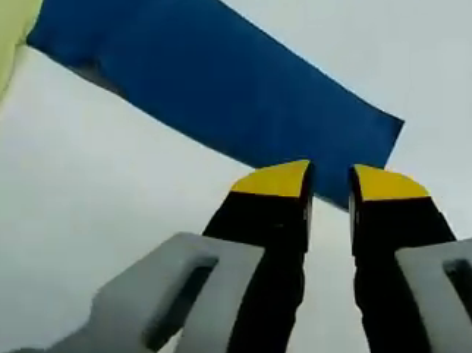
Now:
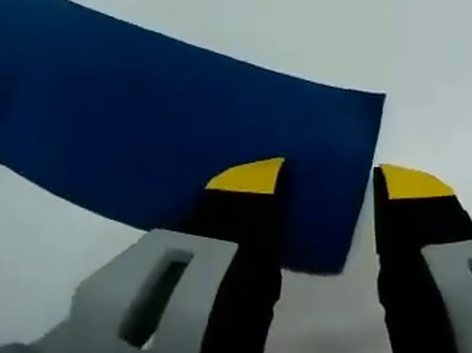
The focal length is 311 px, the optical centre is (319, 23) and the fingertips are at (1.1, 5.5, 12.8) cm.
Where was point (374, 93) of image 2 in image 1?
[397, 117]
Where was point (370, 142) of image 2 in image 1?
[382, 160]
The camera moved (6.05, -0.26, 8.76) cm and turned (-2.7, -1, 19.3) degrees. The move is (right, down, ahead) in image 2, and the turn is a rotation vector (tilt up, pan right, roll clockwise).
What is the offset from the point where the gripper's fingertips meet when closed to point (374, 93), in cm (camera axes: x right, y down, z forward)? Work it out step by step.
Same point in image 1: (397, 117)
Lens distortion: too large to triangulate
Depth by eye ≈ 15.5 cm
Right of the camera = (x − centre x) × depth ÷ focal length = (374 − 319) × 15.5 ÷ 311 = 2.7 cm
Down from the camera = (y − centre y) × depth ÷ focal length = (93 − 23) × 15.5 ÷ 311 = 3.5 cm
From the fingertips = (right, down, depth) − fingertips = (2.7, 3.5, 15.5) − (1.1, 5.5, 12.8) = (1.6, -2.0, 2.7) cm
Would closing now pinch that exact spot? no
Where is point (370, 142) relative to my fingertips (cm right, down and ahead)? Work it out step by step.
Same point in image 1: (382, 160)
Lens distortion: too large to triangulate
Depth by eye ≈ 13.4 cm
Right of the camera ≈ 2.3 cm
Down from the camera ≈ 5.5 cm
From the fingertips = (right, down, depth) − fingertips = (2.3, 5.5, 13.4) − (1.1, 5.5, 12.8) = (1.2, 0.0, 0.6) cm
Would closing now pinch that exact spot? maybe
